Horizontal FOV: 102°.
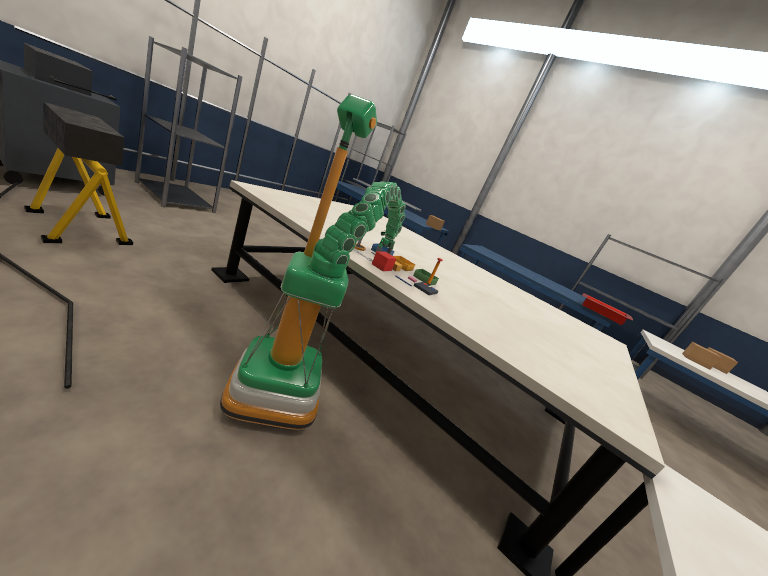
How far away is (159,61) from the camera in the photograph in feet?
13.579

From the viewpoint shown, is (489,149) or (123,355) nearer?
(123,355)

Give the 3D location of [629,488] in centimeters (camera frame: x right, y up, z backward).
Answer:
(185.2, -151.3, -235.1)

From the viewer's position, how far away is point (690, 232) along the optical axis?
5224 mm

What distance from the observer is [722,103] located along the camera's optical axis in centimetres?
489.9

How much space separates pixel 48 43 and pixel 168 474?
4.875m

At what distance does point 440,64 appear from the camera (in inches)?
290.89

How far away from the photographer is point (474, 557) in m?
1.451

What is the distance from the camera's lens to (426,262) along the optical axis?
260.2cm

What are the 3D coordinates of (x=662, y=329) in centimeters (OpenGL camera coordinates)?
(492.3, -73.4, -550.9)

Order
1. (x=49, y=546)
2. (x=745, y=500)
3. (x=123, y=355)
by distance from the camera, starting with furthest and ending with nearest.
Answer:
(x=745, y=500), (x=123, y=355), (x=49, y=546)

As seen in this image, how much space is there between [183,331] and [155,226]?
182.9cm

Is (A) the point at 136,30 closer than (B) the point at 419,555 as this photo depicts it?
No

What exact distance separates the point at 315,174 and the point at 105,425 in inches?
252.71

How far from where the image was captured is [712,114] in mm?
4970

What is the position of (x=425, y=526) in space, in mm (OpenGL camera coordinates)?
(199, -1143, -1493)

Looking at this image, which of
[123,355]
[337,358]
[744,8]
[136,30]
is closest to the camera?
[123,355]

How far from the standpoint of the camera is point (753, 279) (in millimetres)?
4869

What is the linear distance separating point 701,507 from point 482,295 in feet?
4.844

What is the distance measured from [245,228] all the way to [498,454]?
2.655 m

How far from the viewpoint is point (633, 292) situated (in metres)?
5.694

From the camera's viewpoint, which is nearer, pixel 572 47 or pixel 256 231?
pixel 256 231

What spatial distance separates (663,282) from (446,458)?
5857 mm
